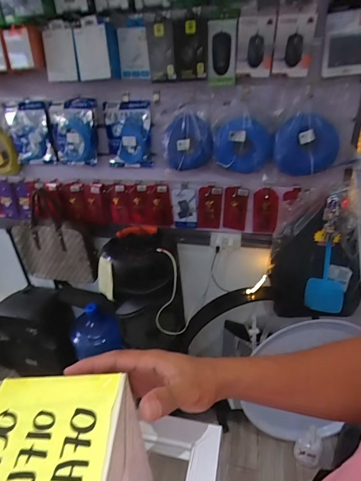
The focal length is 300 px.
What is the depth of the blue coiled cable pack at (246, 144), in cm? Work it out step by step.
Opposite edges: (213, 144), (272, 144)
Physical span ≈ 19.3 cm
Apparent span = 272 - 213 = 59 px
Depth = focal length · physical span / apparent span = 300 · 19.3 / 59 = 98.1 cm
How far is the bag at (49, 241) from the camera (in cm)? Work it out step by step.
Opposite edges: (42, 186), (42, 279)
Physical span ≈ 38.9 cm
Apparent span = 279 - 186 = 93 px
Depth = focal length · physical span / apparent span = 300 · 38.9 / 93 = 125.5 cm
